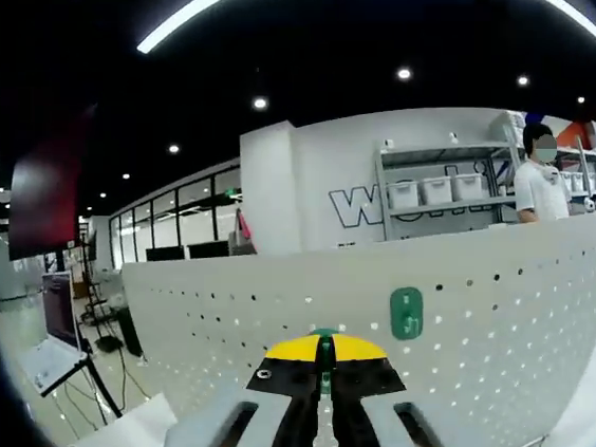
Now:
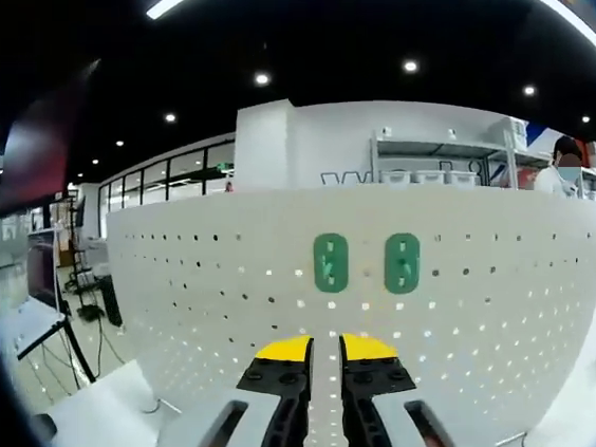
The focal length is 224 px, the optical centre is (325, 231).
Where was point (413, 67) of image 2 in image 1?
[407, 74]
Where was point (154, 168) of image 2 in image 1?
[163, 198]
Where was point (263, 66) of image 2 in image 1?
[260, 91]
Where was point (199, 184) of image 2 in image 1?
[209, 211]
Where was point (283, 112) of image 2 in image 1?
[285, 134]
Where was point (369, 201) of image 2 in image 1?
[371, 259]
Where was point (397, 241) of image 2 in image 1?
[401, 295]
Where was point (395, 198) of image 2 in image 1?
[396, 252]
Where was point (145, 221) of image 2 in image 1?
[160, 277]
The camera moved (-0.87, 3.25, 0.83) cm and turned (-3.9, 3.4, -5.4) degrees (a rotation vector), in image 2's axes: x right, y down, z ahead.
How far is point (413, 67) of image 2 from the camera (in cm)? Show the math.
Match in image 1: (407, 74)
Lens distortion: too large to triangulate
Estimated depth ≈ 172.7 cm
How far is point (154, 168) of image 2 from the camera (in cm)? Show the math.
Match in image 1: (163, 198)
Lens distortion: too large to triangulate
Estimated depth ≈ 362.6 cm
